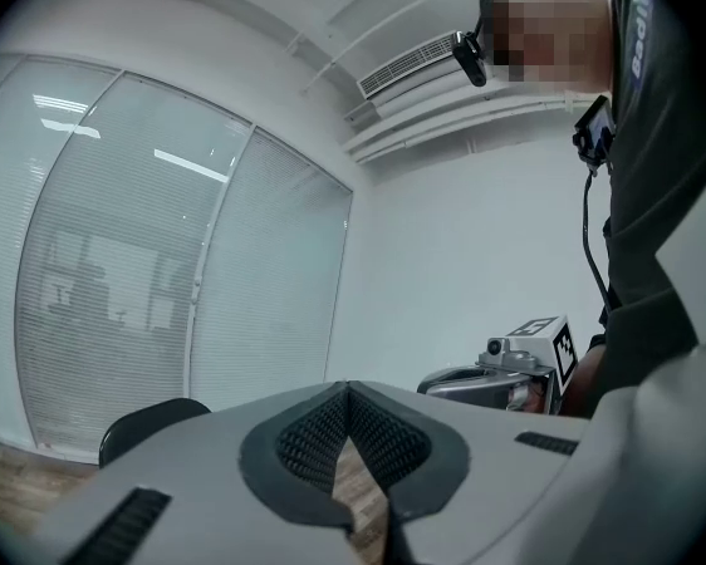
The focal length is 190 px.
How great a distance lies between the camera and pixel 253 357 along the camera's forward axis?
1143mm

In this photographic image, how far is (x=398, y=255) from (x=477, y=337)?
0.94 meters

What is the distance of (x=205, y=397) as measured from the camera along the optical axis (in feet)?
2.86

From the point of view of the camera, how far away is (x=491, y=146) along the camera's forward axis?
53.88 inches

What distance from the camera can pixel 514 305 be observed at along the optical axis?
1.06 metres

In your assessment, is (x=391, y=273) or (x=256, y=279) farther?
(x=391, y=273)

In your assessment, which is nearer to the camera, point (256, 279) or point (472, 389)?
point (472, 389)

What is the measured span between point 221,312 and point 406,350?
137.2 cm

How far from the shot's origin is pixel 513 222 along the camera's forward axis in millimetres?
1154

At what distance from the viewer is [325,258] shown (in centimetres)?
167.0

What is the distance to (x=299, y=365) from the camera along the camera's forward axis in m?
1.42

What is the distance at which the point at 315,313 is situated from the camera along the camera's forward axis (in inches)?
61.73

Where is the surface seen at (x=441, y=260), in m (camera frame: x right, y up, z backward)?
(0.711, 0.180, -1.449)

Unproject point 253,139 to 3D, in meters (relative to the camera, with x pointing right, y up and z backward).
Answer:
(-0.760, 1.120, -1.174)

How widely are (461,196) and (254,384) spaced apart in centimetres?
222.0

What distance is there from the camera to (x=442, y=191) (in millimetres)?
1578

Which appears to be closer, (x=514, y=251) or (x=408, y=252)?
(x=514, y=251)

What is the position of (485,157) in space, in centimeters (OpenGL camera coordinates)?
(121.3, 115.3, -137.1)

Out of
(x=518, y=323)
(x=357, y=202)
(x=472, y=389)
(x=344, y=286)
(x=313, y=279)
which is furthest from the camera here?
(x=357, y=202)

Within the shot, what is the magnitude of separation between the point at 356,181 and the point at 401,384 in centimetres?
210.7

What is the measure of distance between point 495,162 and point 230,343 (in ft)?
8.27

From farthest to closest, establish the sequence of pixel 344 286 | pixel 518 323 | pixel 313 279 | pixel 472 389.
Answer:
pixel 344 286 → pixel 313 279 → pixel 518 323 → pixel 472 389

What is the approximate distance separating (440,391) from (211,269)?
126.7cm
